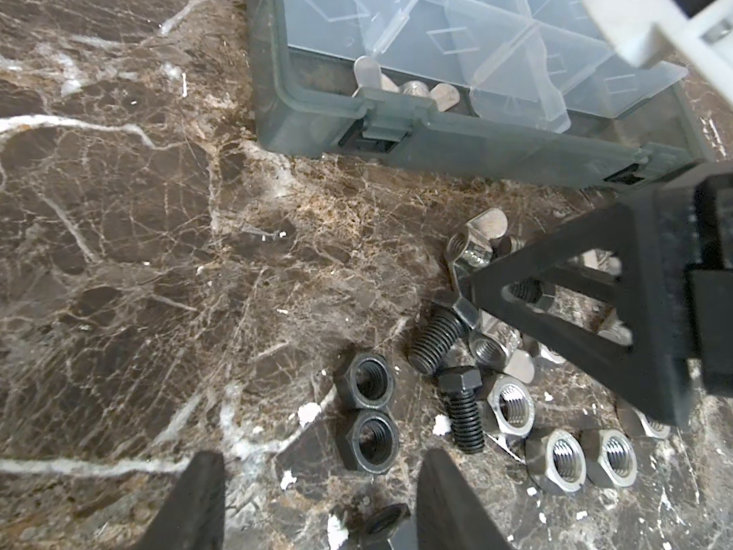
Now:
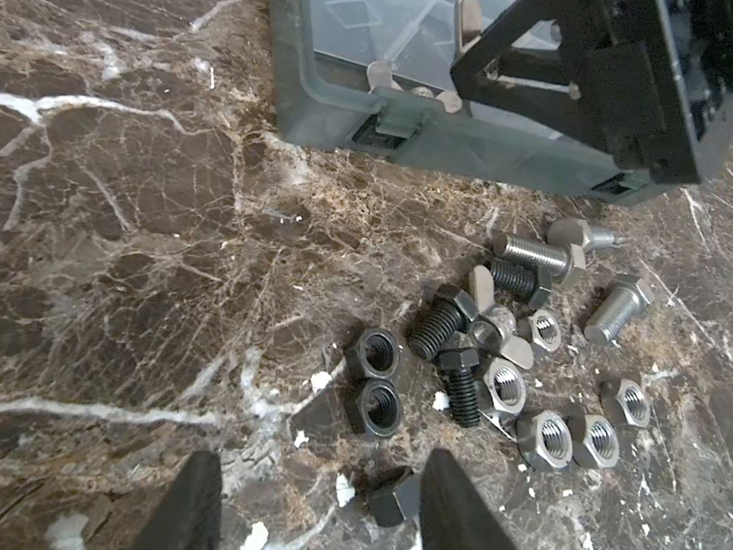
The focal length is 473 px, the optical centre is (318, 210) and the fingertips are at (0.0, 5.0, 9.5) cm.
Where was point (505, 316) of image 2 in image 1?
[507, 331]
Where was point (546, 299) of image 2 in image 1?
[553, 304]
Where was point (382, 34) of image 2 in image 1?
[370, 25]
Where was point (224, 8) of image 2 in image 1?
[196, 6]
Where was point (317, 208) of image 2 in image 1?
[303, 221]
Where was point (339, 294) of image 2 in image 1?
[328, 315]
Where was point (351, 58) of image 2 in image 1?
[336, 53]
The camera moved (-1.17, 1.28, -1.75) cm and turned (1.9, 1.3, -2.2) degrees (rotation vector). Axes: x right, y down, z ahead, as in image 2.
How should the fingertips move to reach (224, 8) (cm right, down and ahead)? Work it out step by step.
In image 1: (196, 6)
Lens distortion: small
Without the rotation = (196, 6) rotated by (-1.9, -1.3, 2.2) degrees = (194, 19)
Parallax in x = 194 - 224 = -30 px
Pixels from centre = 194 - 318 = -124 px
Depth = (focal length * move right - pixels from centre * move ahead) / parallax = (473 * (-1.17) - (-124) * (-1.75)) / (-30) = (-553.41 - 217) / (-30) = -770.41 / (-30) = 25.7 cm
Right of the camera ≈ -5.1 cm
Down from the camera ≈ -10.3 cm
From the fingertips = (right, down, depth) - fingertips = (-5.1, -10.3, 25.7) - (0.0, 5.0, 9.5) = (-5.1, -15.3, 16.2) cm
Between the fingers? no
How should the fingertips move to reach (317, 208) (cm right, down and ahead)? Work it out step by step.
In image 1: (303, 221)
Lens distortion: small
Without the rotation = (303, 221) rotated by (-1.9, -1.3, 2.2) degrees = (292, 236)
Parallax in y = 236 - 208 = 28 px
Pixels from centre = 236 - 210 = 26 px
Depth = (focal length * move down - pixels from centre * move ahead) / parallax = (473 * 1.28 - 26 * (-1.75)) / 28 = (605.44 - (-45.5)) / 28 = 650.94 / 28 = 23.2 cm
Right of the camera = (x - centre x) * depth / focal length = (317 - 318) * 23.2 / 473 = 0.0 cm
Down from the camera = (y - centre y) * depth / focal length = (208 - 210) * 23.2 / 473 = -0.1 cm
From the fingertips = (right, down, depth) - fingertips = (0.0, -0.1, 23.2) - (0.0, 5.0, 9.5) = (0.0, -5.1, 13.7) cm
Between the fingers? no
